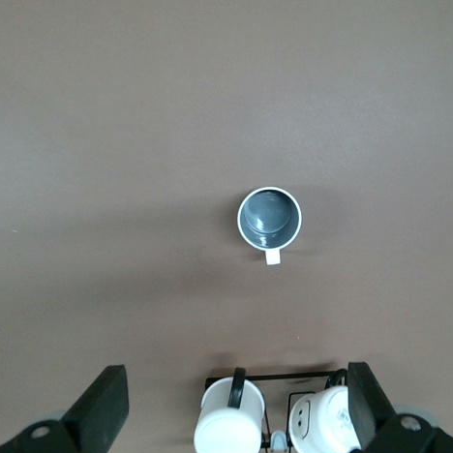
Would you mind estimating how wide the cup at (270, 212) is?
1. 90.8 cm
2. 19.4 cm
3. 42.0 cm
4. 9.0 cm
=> 4
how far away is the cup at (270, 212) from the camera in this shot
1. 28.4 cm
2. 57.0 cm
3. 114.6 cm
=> 2
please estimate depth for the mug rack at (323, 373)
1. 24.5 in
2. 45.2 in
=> 1
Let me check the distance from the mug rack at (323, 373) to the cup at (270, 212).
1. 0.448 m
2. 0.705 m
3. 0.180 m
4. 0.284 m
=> 4
